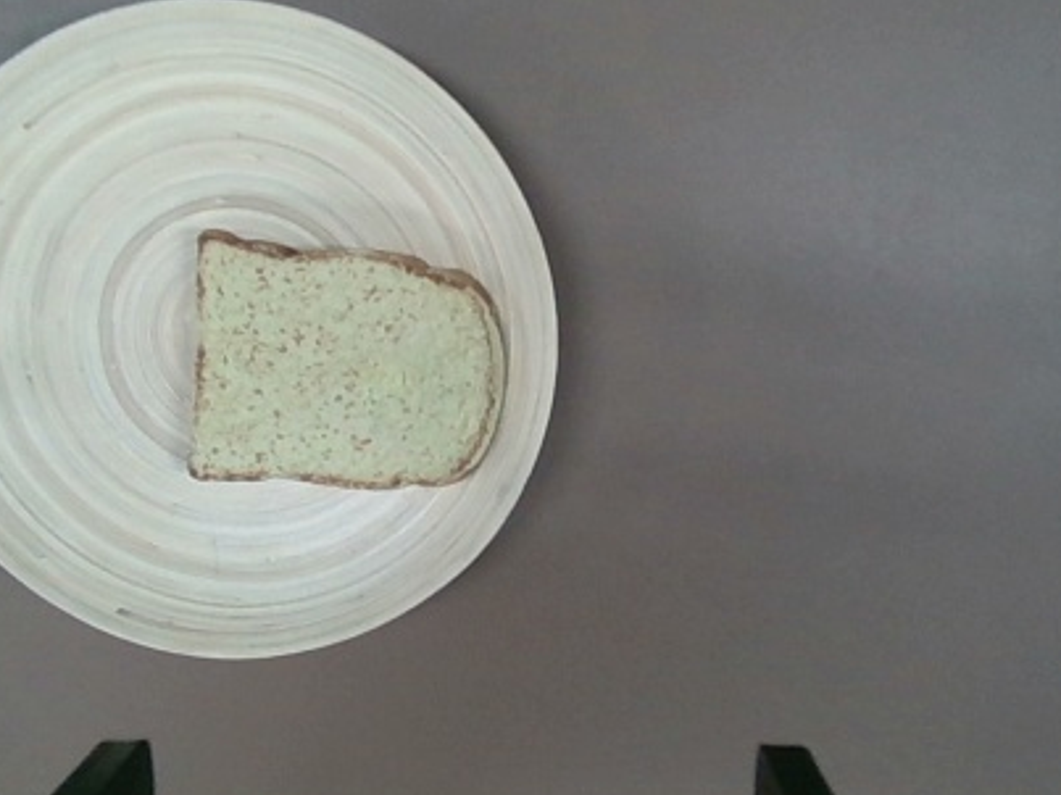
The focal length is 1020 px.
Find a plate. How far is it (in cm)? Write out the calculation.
Location: (161, 119)
Endpoints: (219, 1), (219, 656)
Span in the image = 656 - 1 = 655 px
Actual span ≈ 30.4 cm
Depth = focal length × actual span / span in the image = 1020 × 30.4 / 655 = 47.3 cm
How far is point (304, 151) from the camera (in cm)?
46.6
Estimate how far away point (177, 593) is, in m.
0.502
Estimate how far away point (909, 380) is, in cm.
53.8
